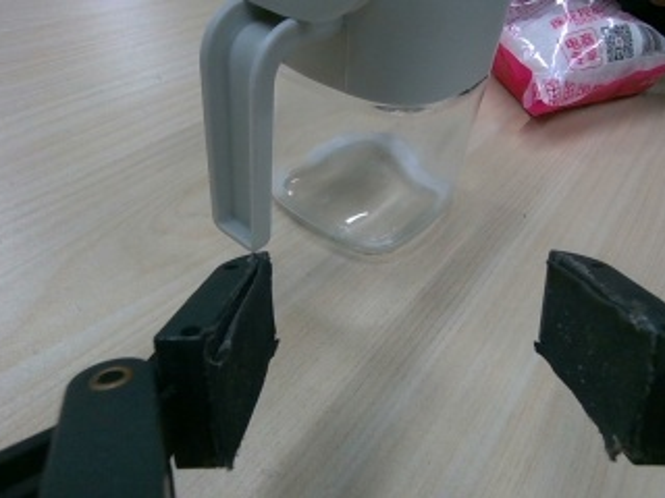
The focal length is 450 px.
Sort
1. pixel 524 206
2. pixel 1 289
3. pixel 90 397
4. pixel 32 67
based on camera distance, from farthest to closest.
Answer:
pixel 32 67 > pixel 524 206 > pixel 1 289 > pixel 90 397

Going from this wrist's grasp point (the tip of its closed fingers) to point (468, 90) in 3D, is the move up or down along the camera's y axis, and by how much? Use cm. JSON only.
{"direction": "up", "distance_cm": 6.1}

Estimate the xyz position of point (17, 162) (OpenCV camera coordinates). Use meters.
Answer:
(-0.141, -0.039, 0.216)

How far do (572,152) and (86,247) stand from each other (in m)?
0.26

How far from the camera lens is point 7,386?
14.2cm

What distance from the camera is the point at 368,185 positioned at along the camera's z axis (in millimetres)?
217

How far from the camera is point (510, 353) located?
15.7 cm

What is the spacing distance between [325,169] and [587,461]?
161mm

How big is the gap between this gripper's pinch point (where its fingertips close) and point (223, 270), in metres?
0.05

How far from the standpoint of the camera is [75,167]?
21.6cm

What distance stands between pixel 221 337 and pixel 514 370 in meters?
0.12

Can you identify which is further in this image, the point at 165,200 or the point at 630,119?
the point at 630,119

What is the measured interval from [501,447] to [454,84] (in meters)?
0.11

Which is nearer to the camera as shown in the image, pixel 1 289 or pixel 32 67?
pixel 1 289

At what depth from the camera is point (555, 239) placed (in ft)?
0.66

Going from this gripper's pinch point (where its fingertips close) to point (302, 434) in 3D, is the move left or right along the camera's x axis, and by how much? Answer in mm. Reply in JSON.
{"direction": "left", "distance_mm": 29}

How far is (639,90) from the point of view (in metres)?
0.30

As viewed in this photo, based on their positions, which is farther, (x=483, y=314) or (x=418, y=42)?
(x=483, y=314)

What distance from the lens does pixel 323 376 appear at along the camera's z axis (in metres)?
0.15

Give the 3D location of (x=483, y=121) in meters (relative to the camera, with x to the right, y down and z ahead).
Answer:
(0.095, -0.080, 0.275)

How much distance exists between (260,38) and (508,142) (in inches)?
7.45

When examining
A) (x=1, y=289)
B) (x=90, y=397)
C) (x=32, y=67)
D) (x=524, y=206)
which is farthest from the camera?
(x=32, y=67)

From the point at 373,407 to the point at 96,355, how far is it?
0.09 meters

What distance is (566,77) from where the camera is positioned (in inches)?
9.88

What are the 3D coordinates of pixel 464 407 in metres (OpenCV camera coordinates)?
(0.043, 0.051, 0.142)

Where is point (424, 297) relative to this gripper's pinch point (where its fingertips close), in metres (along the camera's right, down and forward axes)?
(0.016, 0.011, 0.061)

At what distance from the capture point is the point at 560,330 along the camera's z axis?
89mm
